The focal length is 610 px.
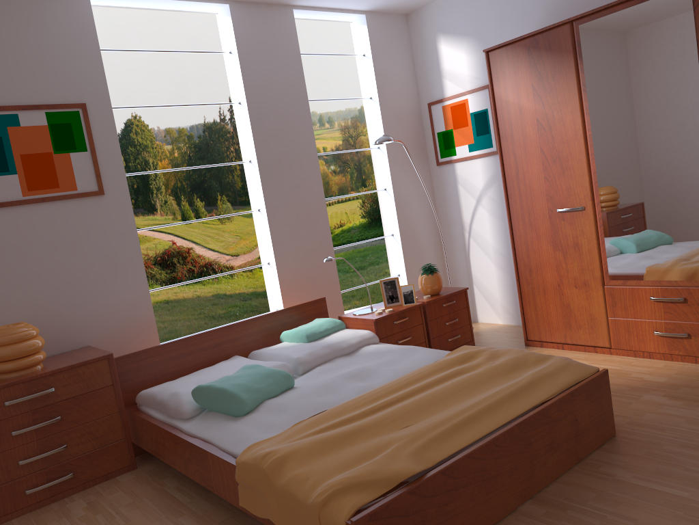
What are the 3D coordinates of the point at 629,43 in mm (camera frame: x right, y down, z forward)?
(1494, -1166, 3227)

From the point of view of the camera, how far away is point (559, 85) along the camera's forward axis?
3586 mm

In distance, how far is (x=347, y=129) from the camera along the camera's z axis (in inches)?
261

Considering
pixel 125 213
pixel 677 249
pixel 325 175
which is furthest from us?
pixel 325 175

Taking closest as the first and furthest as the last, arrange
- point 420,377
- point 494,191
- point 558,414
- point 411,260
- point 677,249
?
point 558,414
point 420,377
point 677,249
point 494,191
point 411,260

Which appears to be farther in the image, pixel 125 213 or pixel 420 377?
pixel 125 213

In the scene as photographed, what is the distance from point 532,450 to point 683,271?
5.36 ft

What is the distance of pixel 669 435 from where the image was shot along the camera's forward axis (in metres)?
2.53

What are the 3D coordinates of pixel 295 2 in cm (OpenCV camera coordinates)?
(-38, -182, 423)

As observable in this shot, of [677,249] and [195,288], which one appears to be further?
[195,288]

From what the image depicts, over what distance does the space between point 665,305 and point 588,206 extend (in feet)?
2.31

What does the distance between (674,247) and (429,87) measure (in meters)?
2.43

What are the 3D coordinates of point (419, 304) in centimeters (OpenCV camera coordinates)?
(46, 28, 401)

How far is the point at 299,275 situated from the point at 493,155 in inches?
68.4

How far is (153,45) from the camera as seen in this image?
18.9 feet

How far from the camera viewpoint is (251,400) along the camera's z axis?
274 cm

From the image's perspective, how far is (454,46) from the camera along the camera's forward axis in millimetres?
4676

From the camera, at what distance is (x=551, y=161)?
12.2 ft

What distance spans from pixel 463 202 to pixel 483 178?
0.94ft

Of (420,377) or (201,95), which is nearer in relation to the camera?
(420,377)

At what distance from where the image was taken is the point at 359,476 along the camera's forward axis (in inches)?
74.5

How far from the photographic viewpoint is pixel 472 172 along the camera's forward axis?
188 inches

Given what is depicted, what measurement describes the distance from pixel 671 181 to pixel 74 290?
10.7 feet
